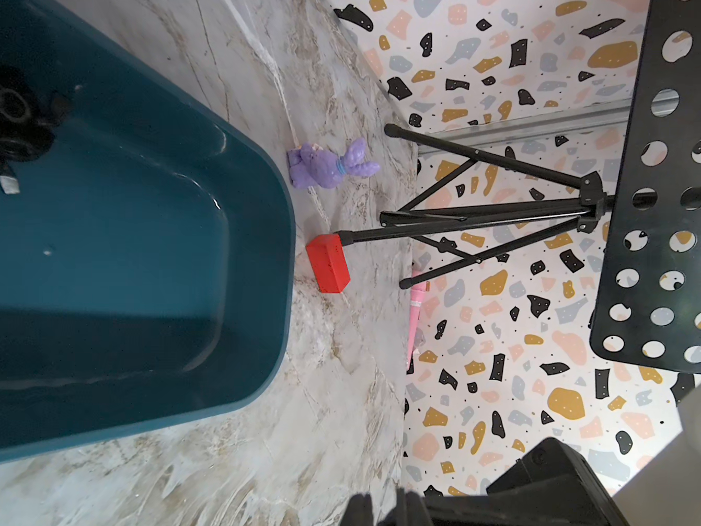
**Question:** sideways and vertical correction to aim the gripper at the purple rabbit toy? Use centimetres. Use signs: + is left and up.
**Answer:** (6.5, 5.2)

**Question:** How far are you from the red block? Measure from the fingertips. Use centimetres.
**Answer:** 31.0

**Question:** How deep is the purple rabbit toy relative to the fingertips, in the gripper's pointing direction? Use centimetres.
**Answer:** 29.5

